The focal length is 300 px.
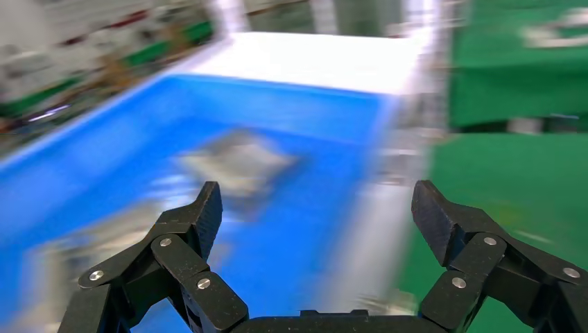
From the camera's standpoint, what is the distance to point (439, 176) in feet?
2.584
